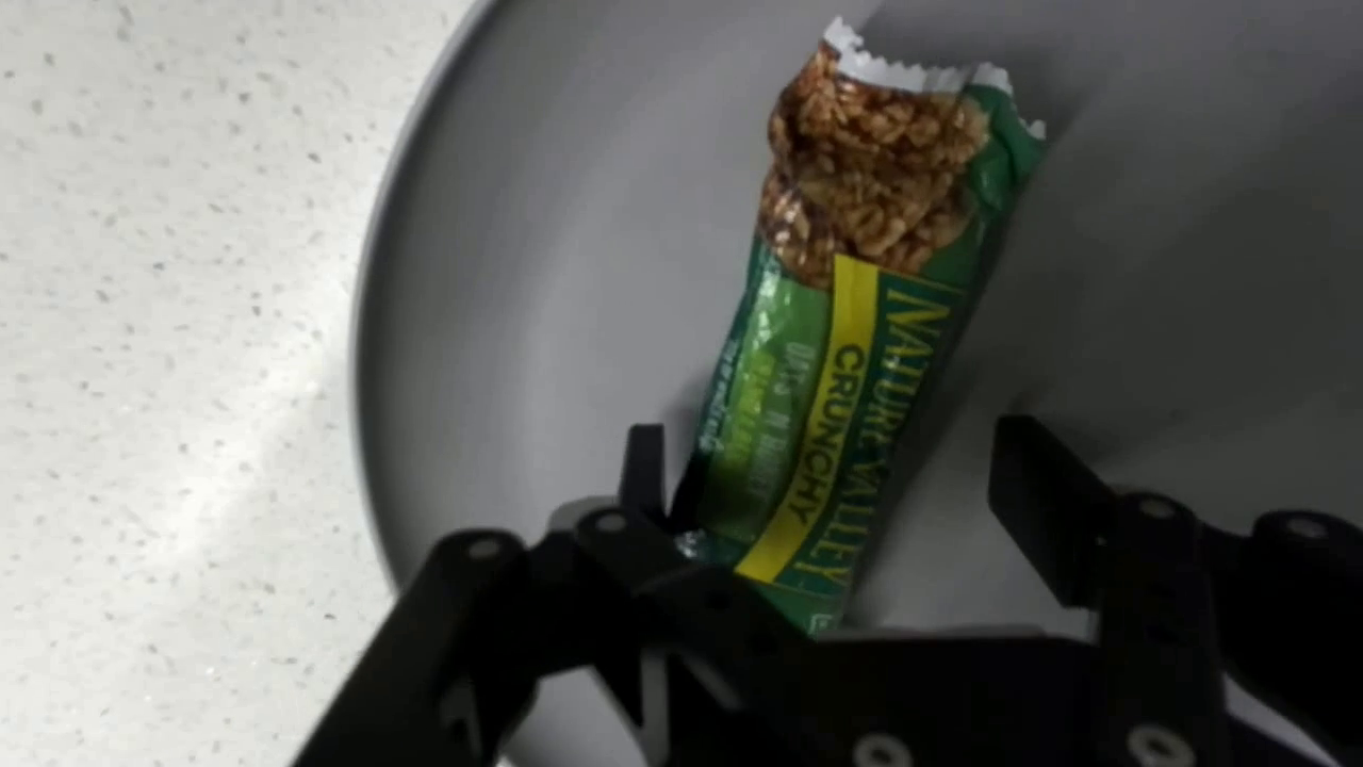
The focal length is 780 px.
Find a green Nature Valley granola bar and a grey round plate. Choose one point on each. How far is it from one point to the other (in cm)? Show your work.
Green Nature Valley granola bar: pixel (906, 147), depth ≈ 13.2 cm
Grey round plate: pixel (1166, 326), depth ≈ 16.1 cm
Difference in the image plane ≈ 6.8 cm
Depth difference = 16.1 − 13.2 = 2.9 cm
Total distance = √(difference in the image plane² + depth difference²) = √(6.8² + 2.9²) = 7.4 cm
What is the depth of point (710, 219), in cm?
16.2
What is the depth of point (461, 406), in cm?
17.5
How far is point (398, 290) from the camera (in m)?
0.162
